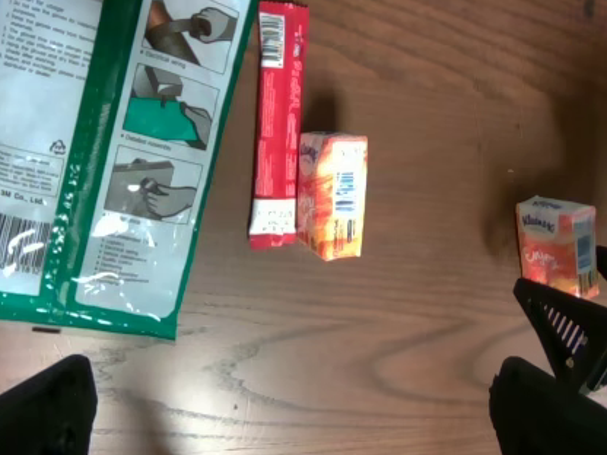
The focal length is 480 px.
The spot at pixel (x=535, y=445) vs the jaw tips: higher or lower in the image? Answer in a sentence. In the image, the spot at pixel (x=535, y=445) appears lower than the jaw tips.
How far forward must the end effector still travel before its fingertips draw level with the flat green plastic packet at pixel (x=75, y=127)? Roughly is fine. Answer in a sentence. In the gripper's forward direction, the gap from the tips to the flat green plastic packet at pixel (x=75, y=127) measures 19 cm.
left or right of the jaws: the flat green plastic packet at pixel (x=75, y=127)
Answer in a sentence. The flat green plastic packet at pixel (x=75, y=127) is positioned to the gripper's left.
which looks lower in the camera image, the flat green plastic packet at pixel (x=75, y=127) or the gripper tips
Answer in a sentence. In the camera image, the gripper tips appear lower than the flat green plastic packet at pixel (x=75, y=127).
